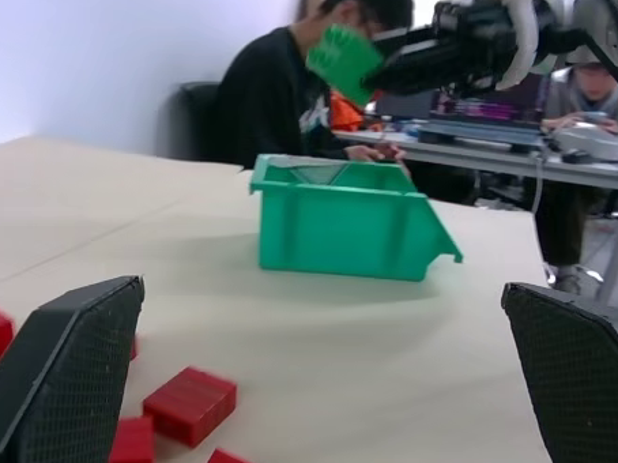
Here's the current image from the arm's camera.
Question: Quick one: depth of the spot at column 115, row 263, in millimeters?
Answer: around 442 mm

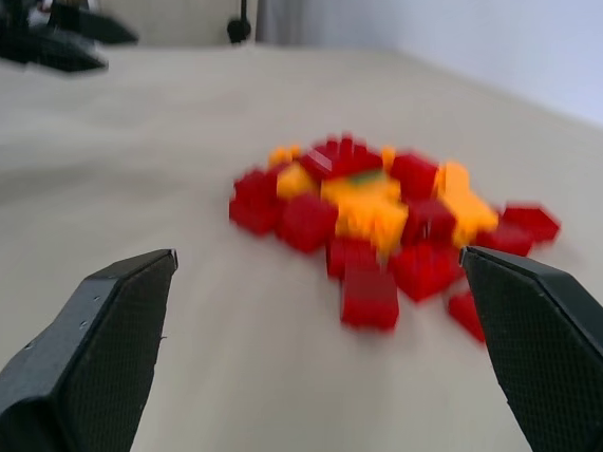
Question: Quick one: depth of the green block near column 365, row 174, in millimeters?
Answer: around 328 mm

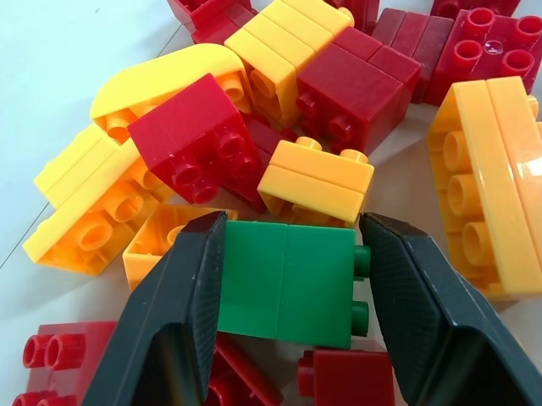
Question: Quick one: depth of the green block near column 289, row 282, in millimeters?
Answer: around 90 mm

